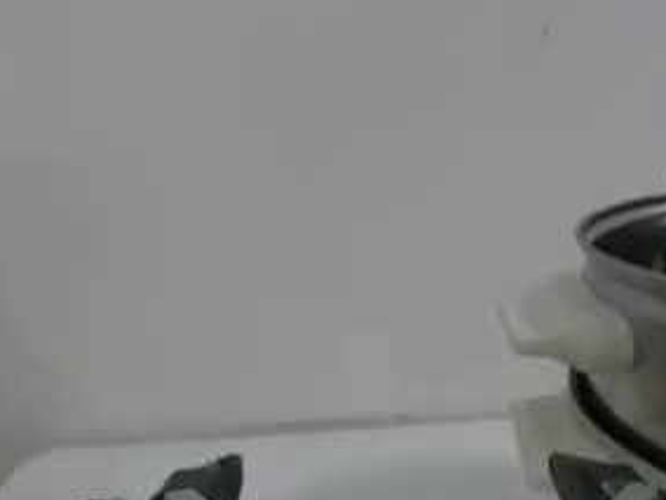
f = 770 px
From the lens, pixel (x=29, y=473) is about 25.3 in away.
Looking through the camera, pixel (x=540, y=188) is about 25.3 in away.
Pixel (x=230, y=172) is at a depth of 25.5 in.
